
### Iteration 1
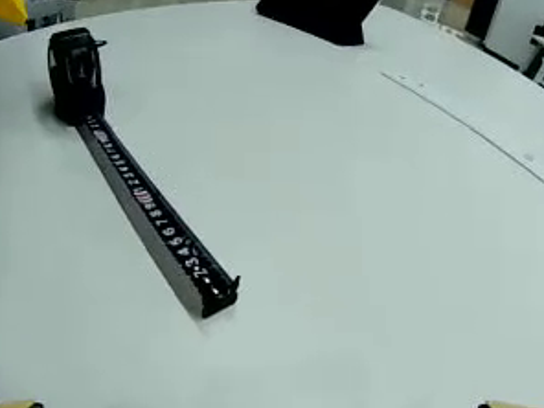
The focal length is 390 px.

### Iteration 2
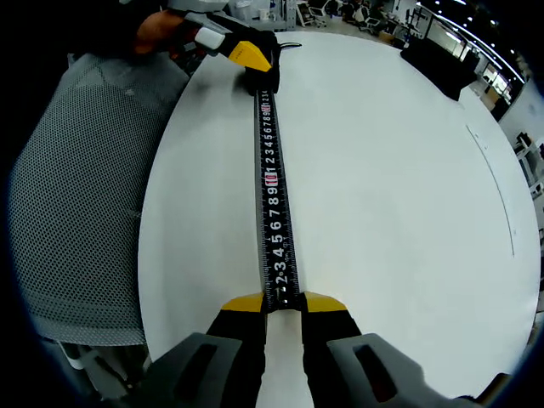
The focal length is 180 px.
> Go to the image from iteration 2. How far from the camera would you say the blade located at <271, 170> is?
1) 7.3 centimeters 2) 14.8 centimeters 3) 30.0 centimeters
2) 14.8 centimeters
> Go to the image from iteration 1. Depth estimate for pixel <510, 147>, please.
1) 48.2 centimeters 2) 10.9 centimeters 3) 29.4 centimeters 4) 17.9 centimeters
1) 48.2 centimeters
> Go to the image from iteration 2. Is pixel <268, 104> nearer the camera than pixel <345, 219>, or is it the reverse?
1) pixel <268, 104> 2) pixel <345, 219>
2) pixel <345, 219>
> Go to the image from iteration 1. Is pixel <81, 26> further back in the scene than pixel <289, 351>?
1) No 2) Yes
2) Yes
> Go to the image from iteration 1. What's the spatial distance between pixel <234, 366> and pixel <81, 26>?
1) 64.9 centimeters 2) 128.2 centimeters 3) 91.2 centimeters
1) 64.9 centimeters
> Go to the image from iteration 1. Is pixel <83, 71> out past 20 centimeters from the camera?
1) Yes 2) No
1) Yes
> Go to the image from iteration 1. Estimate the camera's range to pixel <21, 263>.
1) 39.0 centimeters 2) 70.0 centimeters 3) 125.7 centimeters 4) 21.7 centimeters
4) 21.7 centimeters
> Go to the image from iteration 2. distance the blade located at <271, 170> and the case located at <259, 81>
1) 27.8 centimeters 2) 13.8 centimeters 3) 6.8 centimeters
2) 13.8 centimeters
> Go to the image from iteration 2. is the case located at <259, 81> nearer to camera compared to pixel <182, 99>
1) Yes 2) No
1) Yes
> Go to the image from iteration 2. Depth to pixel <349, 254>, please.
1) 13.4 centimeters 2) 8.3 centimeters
1) 13.4 centimeters
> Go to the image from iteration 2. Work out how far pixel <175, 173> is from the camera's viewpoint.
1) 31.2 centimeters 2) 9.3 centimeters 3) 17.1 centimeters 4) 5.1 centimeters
3) 17.1 centimeters
